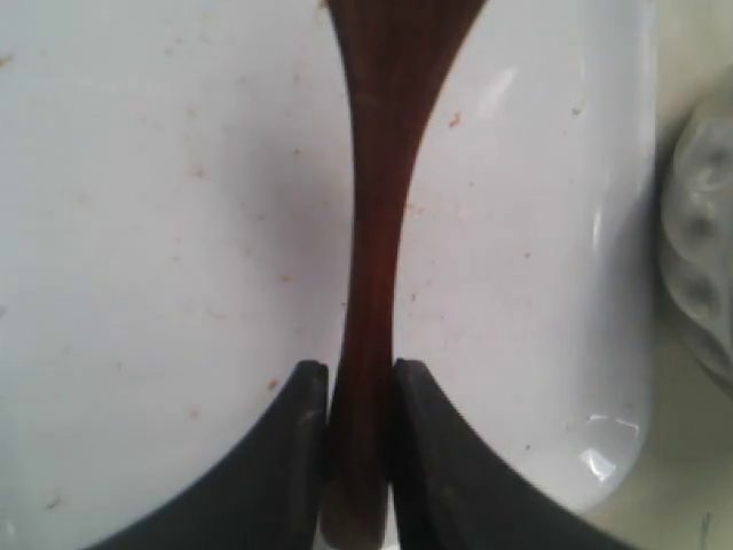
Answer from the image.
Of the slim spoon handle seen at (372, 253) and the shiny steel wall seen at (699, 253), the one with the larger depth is the shiny steel wall.
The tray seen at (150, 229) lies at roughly 12.6 cm from the camera.
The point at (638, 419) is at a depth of 19.8 cm.
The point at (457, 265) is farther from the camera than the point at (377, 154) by 6.6 cm.
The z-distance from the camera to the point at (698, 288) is 15.6 cm.
